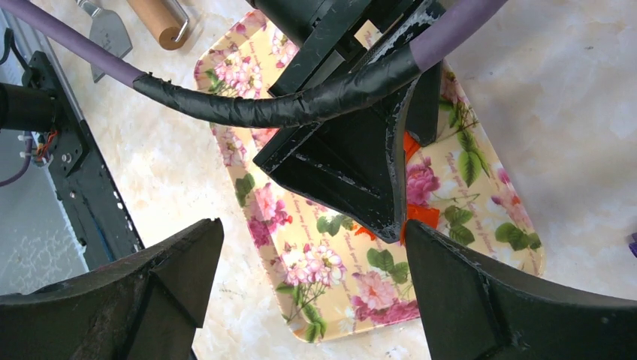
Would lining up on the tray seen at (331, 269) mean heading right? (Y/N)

Y

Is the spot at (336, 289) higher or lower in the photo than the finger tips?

Lower

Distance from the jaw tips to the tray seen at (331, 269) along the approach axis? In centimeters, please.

4.4cm

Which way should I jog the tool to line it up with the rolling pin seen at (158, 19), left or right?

Left

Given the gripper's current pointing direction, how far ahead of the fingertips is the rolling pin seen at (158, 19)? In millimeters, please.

269mm

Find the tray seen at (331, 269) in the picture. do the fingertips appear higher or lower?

Higher

